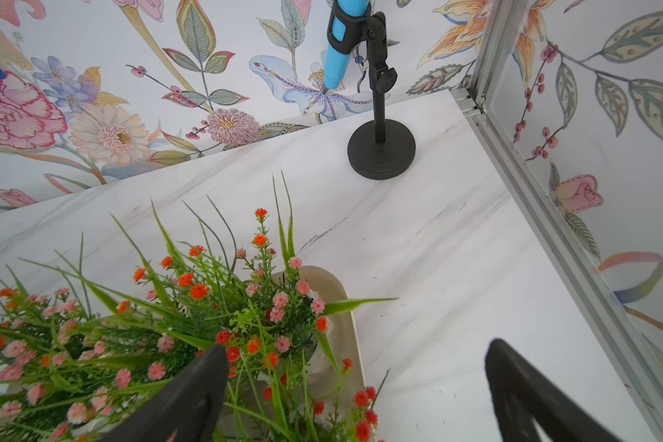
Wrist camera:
Prompt: Tell me how far into the scene the black stand @ <381, 152> sits, measured from the camera.
1) 41.0 cm
2) 13.1 cm
3) 72.7 cm
4) 23.1 cm
Response: 1) 41.0 cm

Prompt: Identify whether the black stand @ <381, 152> is left or right of the gripper in the image.
1) right
2) left
Response: 1) right

